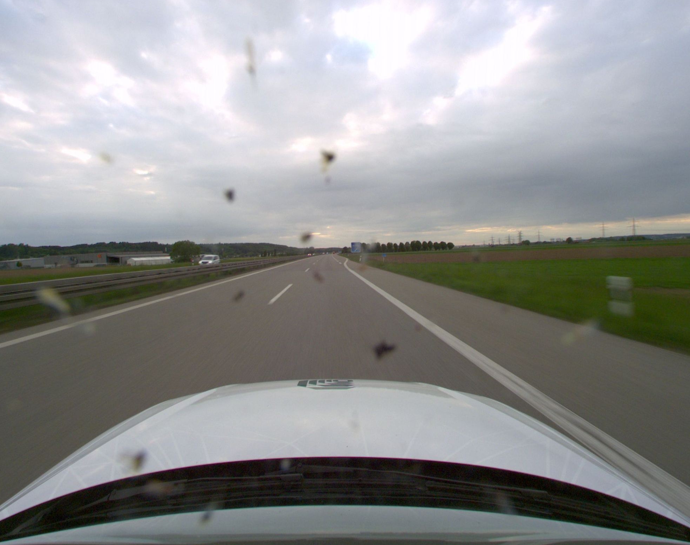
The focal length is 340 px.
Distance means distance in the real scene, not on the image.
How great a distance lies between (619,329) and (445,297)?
17.1 feet

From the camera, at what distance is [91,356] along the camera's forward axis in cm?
495

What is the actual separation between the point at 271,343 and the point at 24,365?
3434mm

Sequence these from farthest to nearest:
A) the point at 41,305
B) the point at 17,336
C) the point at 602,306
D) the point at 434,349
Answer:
the point at 41,305
the point at 602,306
the point at 17,336
the point at 434,349

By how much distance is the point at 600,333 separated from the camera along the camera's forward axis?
259 inches

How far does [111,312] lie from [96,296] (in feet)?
7.68

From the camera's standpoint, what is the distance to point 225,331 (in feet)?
21.6

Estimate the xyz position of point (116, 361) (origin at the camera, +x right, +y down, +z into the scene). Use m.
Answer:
(-3.28, 1.26, 4.73)

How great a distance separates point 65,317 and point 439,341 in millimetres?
8808

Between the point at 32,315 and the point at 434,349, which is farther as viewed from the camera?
the point at 32,315

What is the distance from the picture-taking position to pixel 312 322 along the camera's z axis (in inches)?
294

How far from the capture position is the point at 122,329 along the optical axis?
6.81 m

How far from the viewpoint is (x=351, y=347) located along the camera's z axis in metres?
5.53

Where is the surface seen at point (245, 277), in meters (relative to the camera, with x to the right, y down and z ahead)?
(-6.60, 0.29, 21.89)

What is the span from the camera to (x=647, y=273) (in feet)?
96.6

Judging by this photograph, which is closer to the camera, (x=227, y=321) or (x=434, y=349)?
(x=434, y=349)

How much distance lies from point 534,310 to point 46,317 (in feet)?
39.8

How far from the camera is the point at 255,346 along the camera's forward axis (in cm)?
562

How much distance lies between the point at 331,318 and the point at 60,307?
7.82m

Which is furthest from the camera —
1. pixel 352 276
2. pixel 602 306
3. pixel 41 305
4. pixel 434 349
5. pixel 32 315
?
pixel 352 276

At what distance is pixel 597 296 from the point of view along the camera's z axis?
27.0ft

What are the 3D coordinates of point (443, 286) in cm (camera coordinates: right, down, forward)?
(416, 56, 1509)

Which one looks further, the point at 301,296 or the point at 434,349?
the point at 301,296
